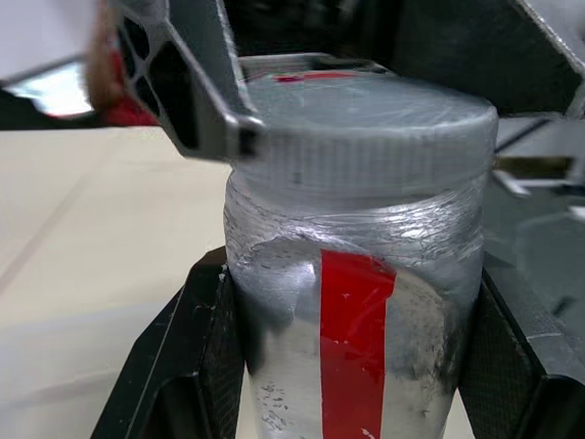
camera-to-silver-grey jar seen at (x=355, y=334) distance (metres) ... 0.07
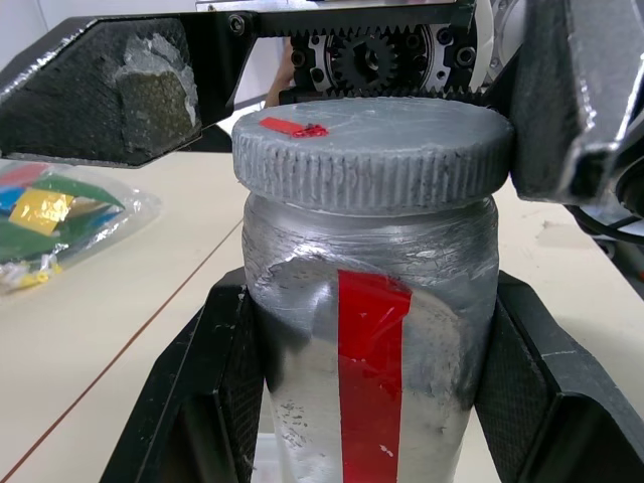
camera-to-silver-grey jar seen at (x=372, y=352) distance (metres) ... 0.07
